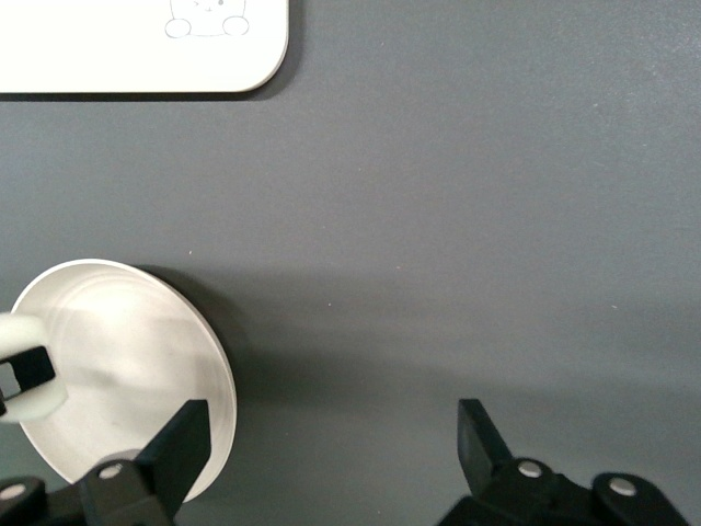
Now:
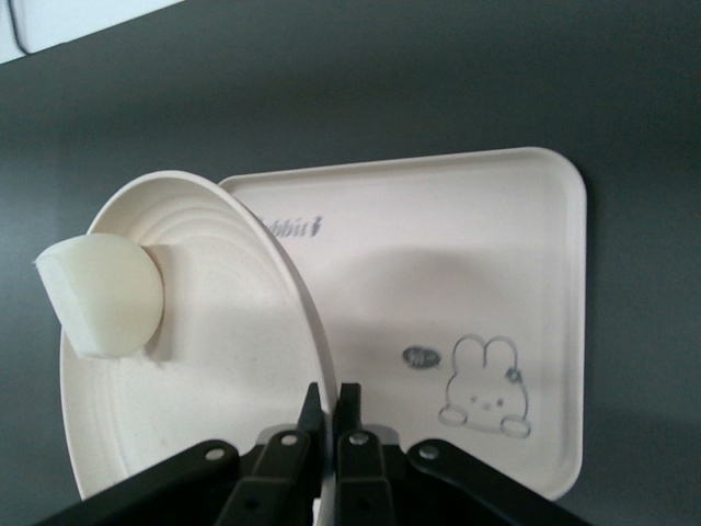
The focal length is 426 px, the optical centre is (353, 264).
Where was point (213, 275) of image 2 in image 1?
out of view
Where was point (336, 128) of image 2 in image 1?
out of view
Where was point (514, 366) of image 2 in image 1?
out of view
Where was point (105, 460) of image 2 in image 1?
out of view
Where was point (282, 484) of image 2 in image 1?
on the gripper
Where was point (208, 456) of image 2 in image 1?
on the gripper
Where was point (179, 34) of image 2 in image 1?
out of view
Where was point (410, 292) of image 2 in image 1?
out of view
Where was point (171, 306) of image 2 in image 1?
out of view
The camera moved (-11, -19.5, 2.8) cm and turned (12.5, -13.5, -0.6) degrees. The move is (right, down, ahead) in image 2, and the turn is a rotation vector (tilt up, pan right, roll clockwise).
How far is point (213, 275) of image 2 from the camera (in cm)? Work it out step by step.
Match in image 1: out of view, so can't triangulate
Depth ≈ 20.3 cm
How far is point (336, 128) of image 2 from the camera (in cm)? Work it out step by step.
Match in image 1: out of view, so can't triangulate
Depth ≈ 33.6 cm
